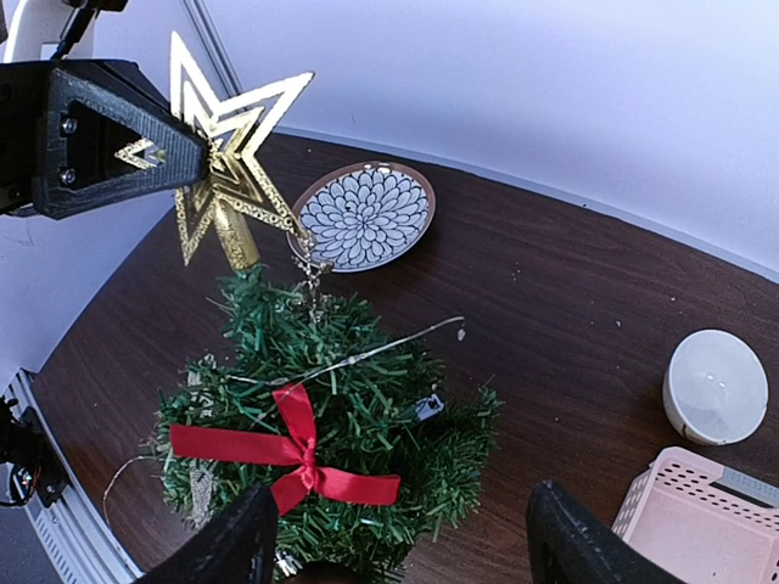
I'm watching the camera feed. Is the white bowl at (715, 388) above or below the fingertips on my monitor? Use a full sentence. The white bowl at (715, 388) appears above the fingertips in the frame.
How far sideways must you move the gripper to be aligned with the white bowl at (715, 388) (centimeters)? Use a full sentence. To line the gripper up with the white bowl at (715, 388), it needs to move 33 centimeters right.
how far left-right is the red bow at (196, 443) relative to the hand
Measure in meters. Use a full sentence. The lateral move that lines the hand up with the red bow at (196, 443) is 0.07 meters left.
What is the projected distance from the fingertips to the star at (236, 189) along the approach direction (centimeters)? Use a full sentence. The star at (236, 189) lies ahead of the gripper tips, along the gripper axis, by 8 centimeters.
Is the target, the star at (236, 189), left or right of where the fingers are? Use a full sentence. Compared with the jaws, the star at (236, 189) is off to the left.
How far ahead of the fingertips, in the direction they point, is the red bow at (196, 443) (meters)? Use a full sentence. The red bow at (196, 443) lies ahead of the gripper tips, along the gripper axis, by 0.03 meters.
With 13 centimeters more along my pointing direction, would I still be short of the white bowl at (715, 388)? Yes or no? yes
